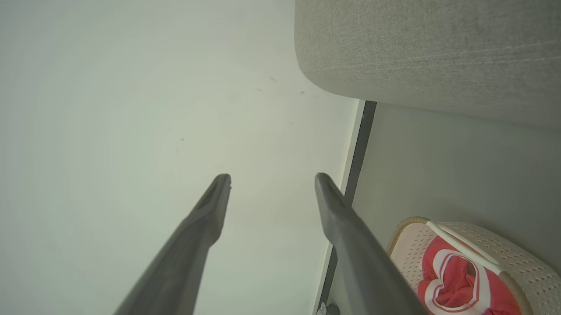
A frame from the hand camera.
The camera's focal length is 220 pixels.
### Which one is closer up, point column 92, row 25 or point column 349, row 61? Reply in plain English.
In this photo, of point column 92, row 25 and point column 349, row 61, the one closer to the camera is point column 349, row 61.

### Give the 3D distance separating point column 484, row 28 and point column 349, row 61. No need to be exact. Reply in plain English.
Between point column 484, row 28 and point column 349, row 61, the distance is 151 millimetres.

### how far point column 211, row 12 from point column 349, row 130
No need to be exact. Reply in plain English.
As the crow flies, point column 211, row 12 to point column 349, row 130 is 492 millimetres.

